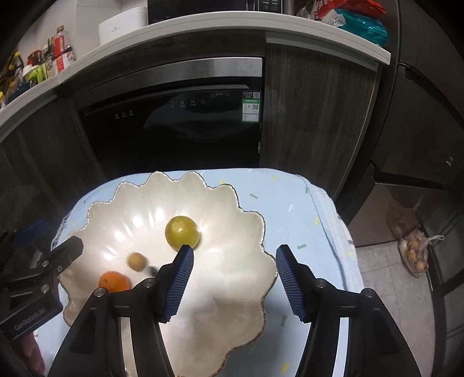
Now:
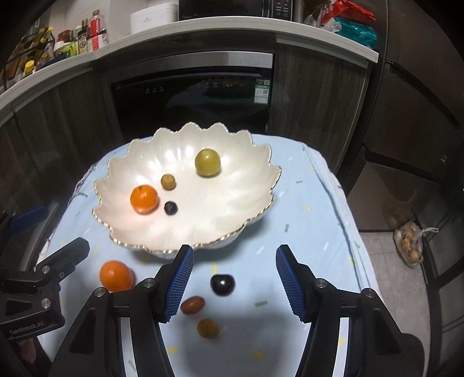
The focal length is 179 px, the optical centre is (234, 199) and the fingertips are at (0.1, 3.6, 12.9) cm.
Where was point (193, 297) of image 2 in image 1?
out of view
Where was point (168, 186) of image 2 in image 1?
[138, 268]
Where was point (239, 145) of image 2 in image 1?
[222, 204]
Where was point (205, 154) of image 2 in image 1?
[177, 226]
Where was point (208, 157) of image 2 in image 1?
[182, 229]
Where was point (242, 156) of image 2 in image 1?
[227, 221]
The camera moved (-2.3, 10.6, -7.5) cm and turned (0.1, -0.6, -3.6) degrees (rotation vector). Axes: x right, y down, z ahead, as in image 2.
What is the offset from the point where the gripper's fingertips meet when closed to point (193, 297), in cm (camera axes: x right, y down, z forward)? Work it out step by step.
Match in image 1: out of view, so can't triangulate
Estimated depth ≈ 17.2 cm
Right of the camera ≈ -4.6 cm
Down from the camera ≈ 10.7 cm
Offset = (right, down, depth) − fingertips = (-4.6, 10.7, 17.2) − (0.1, 3.6, 12.9) = (-4.7, 7.1, 4.3) cm
Would the fingertips close on that exact spot? no
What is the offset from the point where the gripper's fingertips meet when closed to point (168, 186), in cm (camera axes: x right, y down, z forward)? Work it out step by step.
Match in image 1: (138, 268)
Lens distortion: too large to triangulate
Estimated depth ≈ 28.3 cm
Right of the camera ≈ -10.9 cm
Down from the camera ≈ -2.2 cm
Offset = (right, down, depth) − fingertips = (-10.9, -2.2, 28.3) − (0.1, 3.6, 12.9) = (-11.0, -5.8, 15.4) cm
Would the fingertips close on that exact spot? no
